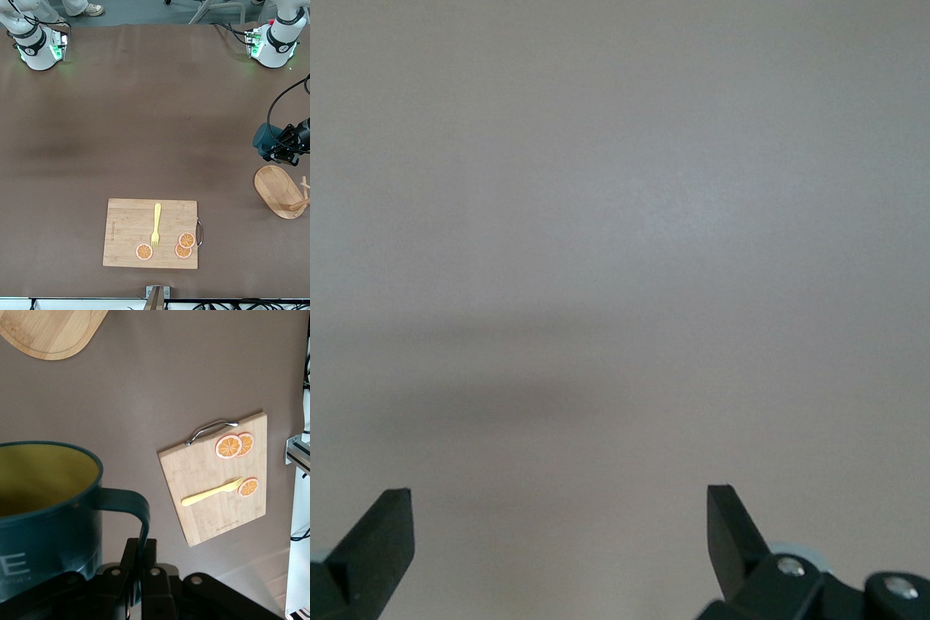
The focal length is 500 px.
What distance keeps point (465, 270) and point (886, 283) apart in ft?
1.63

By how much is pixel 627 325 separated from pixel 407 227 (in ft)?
0.92

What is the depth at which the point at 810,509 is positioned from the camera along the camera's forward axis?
629mm

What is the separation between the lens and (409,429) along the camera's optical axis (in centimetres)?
59.4

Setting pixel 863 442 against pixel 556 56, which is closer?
pixel 556 56

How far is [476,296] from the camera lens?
1.905 ft

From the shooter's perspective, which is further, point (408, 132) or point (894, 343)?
point (894, 343)

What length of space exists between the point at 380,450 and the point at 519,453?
0.17 m

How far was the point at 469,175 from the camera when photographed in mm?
566

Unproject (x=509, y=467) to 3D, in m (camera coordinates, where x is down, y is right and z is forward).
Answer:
(0.194, -0.136, 0.605)

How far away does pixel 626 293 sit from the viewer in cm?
58.9

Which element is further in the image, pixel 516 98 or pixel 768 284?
pixel 768 284

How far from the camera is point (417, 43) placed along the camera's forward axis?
547 mm

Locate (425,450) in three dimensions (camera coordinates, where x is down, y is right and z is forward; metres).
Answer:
(0.171, -0.238, 0.597)

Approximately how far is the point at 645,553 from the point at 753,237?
411mm

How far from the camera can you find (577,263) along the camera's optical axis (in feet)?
1.91

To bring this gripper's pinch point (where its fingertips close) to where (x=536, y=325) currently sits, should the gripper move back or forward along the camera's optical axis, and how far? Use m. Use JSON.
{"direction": "forward", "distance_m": 0.425}

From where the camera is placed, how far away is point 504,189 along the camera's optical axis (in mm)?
569

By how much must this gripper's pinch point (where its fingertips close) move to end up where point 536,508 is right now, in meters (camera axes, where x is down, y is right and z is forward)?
(0.185, -0.084, 0.449)

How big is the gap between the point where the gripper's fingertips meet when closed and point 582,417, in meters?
0.45

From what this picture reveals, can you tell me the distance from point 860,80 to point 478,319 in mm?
517

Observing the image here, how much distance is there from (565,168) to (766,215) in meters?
0.24

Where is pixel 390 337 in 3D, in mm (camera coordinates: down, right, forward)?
(33, -273, 581)

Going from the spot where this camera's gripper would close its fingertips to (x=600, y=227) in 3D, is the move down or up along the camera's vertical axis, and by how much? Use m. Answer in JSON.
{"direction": "up", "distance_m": 0.155}

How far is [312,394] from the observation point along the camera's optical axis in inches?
22.94
